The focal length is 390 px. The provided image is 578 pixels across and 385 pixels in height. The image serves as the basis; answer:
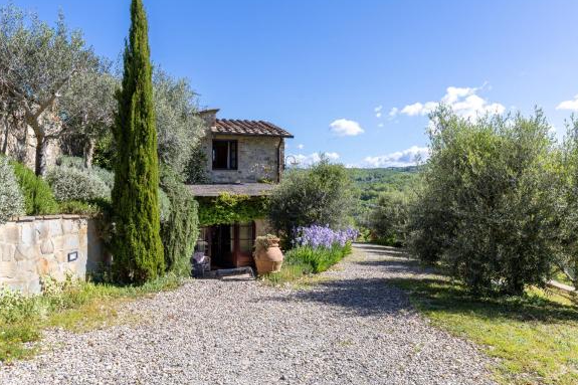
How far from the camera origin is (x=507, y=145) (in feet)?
26.2

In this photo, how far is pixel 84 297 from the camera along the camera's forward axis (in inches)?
281

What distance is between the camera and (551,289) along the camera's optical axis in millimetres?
10977

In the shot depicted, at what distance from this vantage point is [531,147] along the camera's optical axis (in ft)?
25.5

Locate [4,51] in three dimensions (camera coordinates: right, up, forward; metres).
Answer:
(-6.06, 3.00, 8.33)

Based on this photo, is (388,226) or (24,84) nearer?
(24,84)

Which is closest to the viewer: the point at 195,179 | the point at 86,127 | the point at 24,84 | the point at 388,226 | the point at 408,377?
the point at 408,377

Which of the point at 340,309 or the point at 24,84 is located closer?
the point at 340,309

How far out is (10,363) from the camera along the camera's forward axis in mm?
4357

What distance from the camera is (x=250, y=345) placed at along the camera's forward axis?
5.18 metres

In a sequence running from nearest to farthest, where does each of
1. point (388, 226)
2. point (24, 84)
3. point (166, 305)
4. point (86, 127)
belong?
point (166, 305), point (24, 84), point (86, 127), point (388, 226)

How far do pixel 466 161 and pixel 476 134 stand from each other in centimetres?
72

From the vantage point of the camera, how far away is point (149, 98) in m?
8.95

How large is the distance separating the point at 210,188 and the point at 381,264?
7061 mm

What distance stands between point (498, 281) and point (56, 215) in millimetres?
9102

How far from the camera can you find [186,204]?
10225 mm

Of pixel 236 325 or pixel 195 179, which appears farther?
pixel 195 179

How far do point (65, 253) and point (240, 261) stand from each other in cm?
829

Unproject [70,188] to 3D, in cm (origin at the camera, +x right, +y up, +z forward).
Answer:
(-496, 9, 891)

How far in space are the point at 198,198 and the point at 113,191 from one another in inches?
212

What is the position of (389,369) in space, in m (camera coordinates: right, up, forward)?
(1.13, -1.99, 4.37)

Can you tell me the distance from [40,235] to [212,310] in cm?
340

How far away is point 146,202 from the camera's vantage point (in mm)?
8694
